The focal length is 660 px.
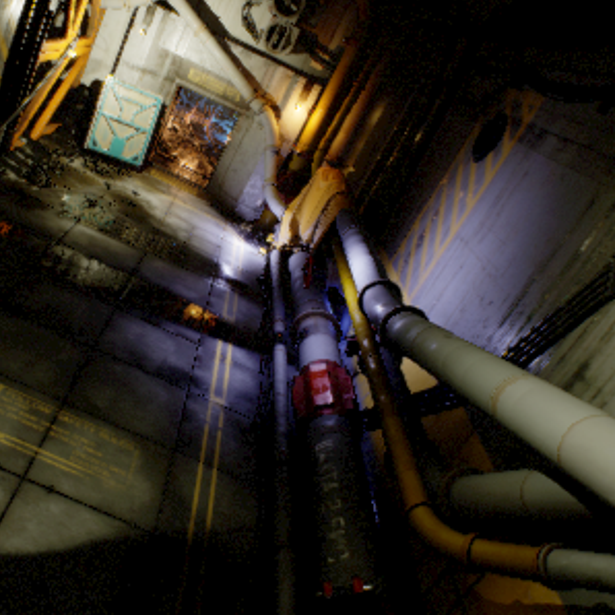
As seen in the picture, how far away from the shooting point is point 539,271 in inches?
335

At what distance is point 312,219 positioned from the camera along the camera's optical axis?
1579 centimetres

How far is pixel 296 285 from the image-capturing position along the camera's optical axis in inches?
566

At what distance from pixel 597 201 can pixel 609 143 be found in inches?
32.2

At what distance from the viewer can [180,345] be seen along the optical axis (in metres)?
10.5

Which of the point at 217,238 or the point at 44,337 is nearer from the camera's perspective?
the point at 44,337

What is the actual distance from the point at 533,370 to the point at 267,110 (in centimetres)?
1192

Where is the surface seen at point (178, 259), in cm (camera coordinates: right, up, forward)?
(-279, 103, 1373)

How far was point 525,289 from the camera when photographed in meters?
8.61

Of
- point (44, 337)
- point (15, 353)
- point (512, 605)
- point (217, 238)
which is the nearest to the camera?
point (512, 605)

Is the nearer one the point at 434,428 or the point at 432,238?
the point at 434,428

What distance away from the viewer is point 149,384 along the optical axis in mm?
9063

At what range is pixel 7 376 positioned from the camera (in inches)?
298

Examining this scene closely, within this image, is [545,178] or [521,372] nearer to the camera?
[521,372]

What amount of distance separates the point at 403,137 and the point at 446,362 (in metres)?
11.3

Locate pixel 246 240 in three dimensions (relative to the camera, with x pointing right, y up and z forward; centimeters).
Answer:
(-168, 174, 1720)

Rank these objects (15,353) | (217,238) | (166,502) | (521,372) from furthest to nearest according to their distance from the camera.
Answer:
(217,238), (15,353), (166,502), (521,372)

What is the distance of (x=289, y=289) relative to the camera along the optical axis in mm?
15501

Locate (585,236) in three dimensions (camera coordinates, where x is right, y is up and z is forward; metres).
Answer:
(2.95, 0.78, 8.01)

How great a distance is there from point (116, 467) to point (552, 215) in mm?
6098

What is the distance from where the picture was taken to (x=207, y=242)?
15555 millimetres

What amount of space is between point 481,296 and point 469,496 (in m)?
3.82

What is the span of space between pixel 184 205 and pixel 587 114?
1047cm
